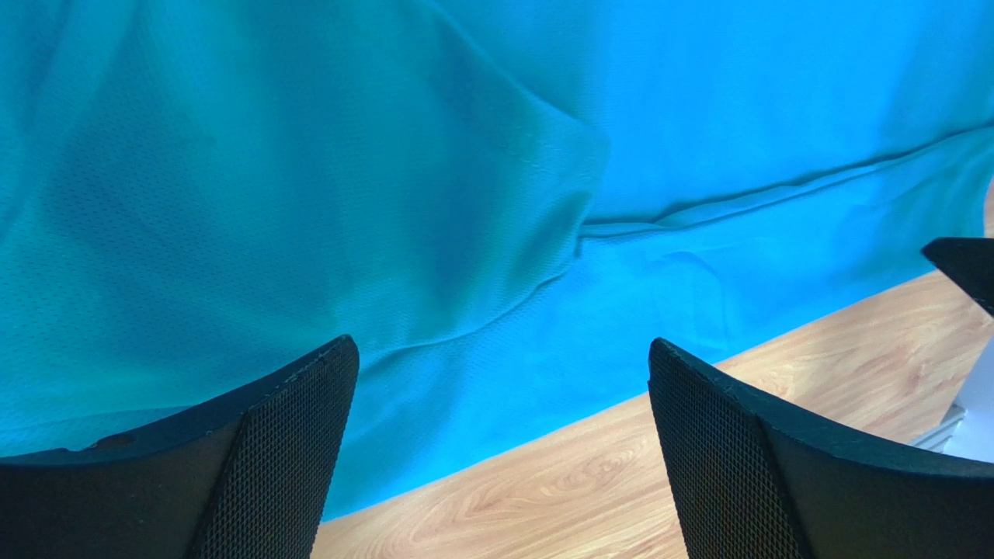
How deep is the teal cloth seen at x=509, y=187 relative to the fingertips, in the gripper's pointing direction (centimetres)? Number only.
5.9
